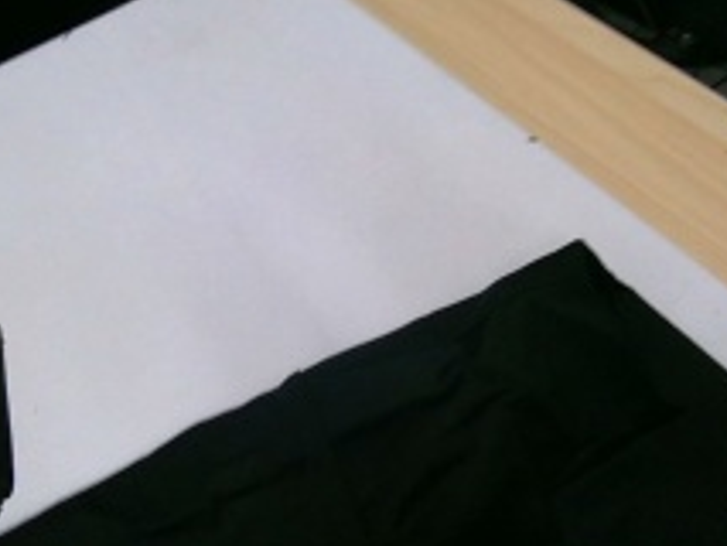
From the camera's point of view, which is nearer: point (39,15) or the garment seen at (462,499)? Tell me briefly.
The nearer one is the garment seen at (462,499).
So how far away from us is point (653,278) in this picture in millimeters? Tell me briefly.
Point (653,278) sits about 269 mm away.
Range to point (452,482) in millimeters? Tell me briefly.
The depth is 217 mm.
